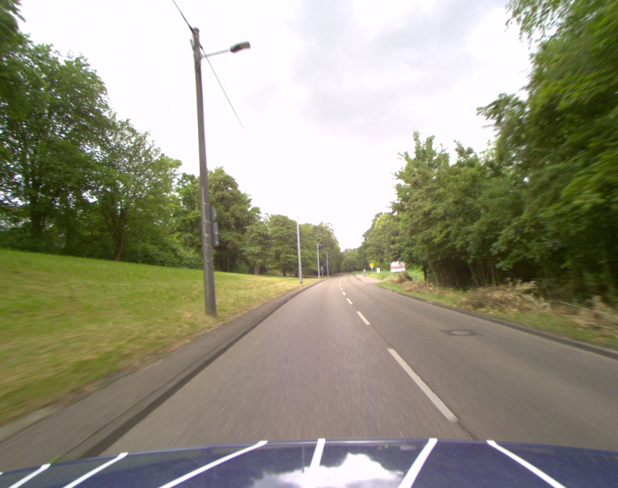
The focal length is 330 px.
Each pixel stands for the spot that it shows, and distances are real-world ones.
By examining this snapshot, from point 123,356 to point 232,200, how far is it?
5358 centimetres

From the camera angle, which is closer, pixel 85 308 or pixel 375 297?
pixel 85 308

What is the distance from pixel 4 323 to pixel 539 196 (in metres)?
14.9

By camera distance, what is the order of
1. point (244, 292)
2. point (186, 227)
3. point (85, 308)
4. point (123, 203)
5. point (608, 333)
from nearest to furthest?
point (608, 333), point (85, 308), point (244, 292), point (123, 203), point (186, 227)

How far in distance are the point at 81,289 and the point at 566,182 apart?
14503 millimetres

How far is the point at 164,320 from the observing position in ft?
30.5

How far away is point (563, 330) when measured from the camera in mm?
6729

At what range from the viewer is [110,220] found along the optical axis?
106ft

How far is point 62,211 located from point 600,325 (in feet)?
108

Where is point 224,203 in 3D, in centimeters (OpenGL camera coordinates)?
(-1420, 662, -5729)

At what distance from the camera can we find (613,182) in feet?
21.5

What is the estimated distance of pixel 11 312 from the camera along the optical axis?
7.31 m

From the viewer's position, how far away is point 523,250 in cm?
1208

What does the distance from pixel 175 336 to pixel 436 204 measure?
46.0ft

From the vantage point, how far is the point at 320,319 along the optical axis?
1123 cm

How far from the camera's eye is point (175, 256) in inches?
1511

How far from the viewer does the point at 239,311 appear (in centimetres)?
1324

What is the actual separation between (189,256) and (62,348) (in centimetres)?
4144

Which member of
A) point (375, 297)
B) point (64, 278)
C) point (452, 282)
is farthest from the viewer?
point (452, 282)

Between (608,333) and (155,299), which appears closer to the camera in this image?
(608,333)

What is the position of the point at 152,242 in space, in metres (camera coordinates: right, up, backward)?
(-17.52, 0.05, -38.08)

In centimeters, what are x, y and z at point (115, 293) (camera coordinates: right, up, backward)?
(-669, -175, -1163)

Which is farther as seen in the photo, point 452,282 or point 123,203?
point 123,203
